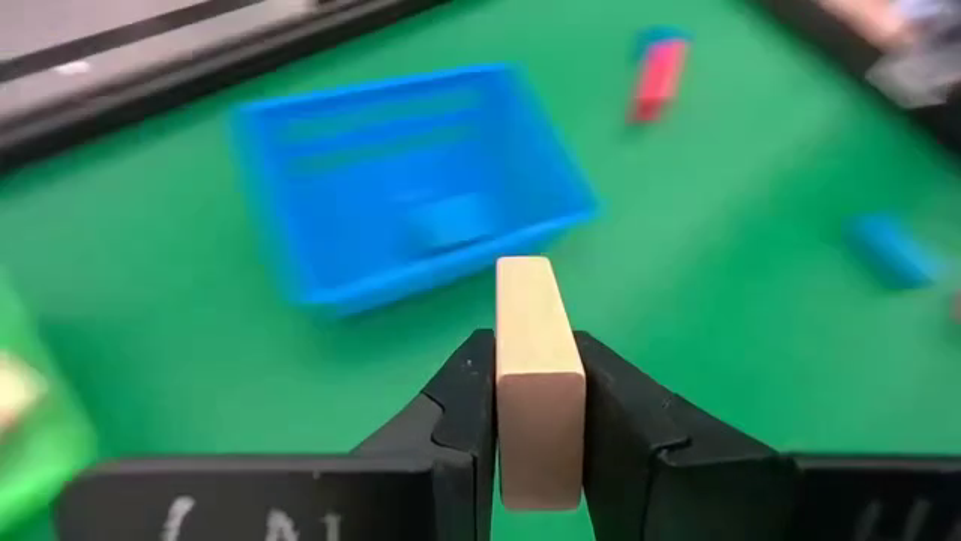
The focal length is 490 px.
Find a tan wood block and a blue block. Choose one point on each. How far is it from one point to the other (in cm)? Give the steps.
Tan wood block: at (536, 368), depth: about 8.1 cm
Blue block: at (446, 226), depth: about 28.0 cm
Gap across the image: about 5.3 cm
Depth gap = 28.0 - 8.1 = 19.9 cm
Distance = sqrt(gap across the image^2 + depth gap^2) = sqrt(5.3^2 + 19.9^2) = 20.6 cm
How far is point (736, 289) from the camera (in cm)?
31.7
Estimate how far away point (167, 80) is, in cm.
28.0
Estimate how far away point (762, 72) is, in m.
0.430
